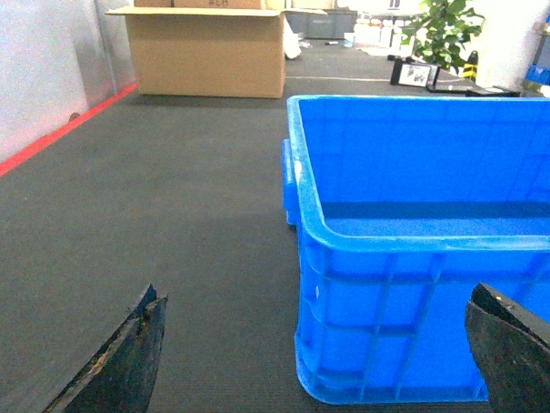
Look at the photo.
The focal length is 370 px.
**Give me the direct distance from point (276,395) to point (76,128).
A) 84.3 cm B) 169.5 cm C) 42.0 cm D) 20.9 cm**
A) 84.3 cm

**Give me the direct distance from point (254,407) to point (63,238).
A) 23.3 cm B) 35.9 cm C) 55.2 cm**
B) 35.9 cm

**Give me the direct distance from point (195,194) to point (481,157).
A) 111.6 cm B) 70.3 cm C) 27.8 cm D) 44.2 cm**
D) 44.2 cm

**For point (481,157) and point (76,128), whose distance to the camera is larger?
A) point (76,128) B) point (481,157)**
A) point (76,128)

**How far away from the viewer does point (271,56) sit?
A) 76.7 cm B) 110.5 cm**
B) 110.5 cm

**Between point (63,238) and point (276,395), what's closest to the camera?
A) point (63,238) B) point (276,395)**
B) point (276,395)

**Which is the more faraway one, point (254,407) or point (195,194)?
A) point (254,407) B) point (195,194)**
B) point (195,194)

